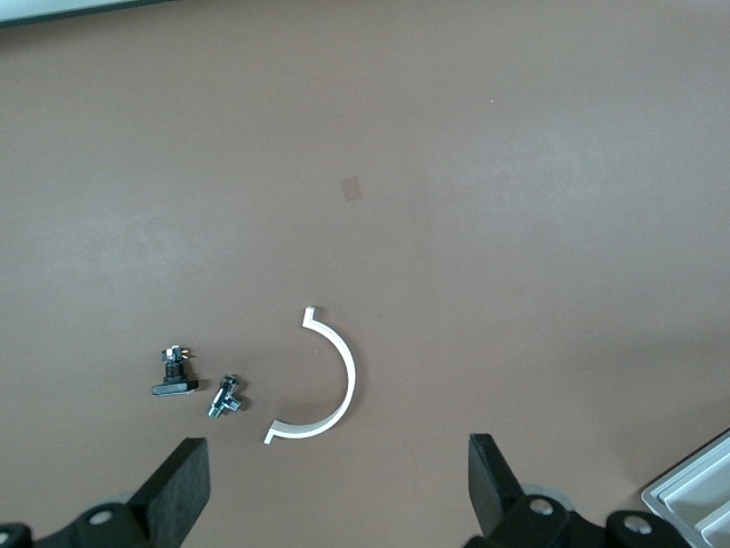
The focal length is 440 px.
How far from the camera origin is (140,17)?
587 millimetres

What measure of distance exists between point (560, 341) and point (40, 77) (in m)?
0.788

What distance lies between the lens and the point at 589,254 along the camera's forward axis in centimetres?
57.5

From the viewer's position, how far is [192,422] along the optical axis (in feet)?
2.017

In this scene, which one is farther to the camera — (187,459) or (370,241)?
(370,241)

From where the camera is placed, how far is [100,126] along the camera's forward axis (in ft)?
1.962

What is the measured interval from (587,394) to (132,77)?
0.745 m

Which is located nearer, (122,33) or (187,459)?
(187,459)

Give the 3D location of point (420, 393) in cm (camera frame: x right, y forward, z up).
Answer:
(7.0, 59.6, -15.4)

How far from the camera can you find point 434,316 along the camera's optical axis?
1.936ft

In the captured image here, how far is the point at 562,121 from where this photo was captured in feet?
1.862

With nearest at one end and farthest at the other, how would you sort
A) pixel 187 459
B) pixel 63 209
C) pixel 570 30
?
pixel 187 459 < pixel 570 30 < pixel 63 209

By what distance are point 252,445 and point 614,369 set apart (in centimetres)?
50.0

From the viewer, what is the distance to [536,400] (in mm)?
589

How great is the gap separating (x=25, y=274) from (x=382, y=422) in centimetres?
54.0

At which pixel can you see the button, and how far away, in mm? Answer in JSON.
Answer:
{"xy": [173, 377], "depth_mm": 594}

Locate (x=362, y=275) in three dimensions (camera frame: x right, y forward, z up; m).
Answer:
(-0.009, 0.592, 0.004)

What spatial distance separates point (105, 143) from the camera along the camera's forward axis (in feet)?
1.966

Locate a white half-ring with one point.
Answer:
(348, 377)
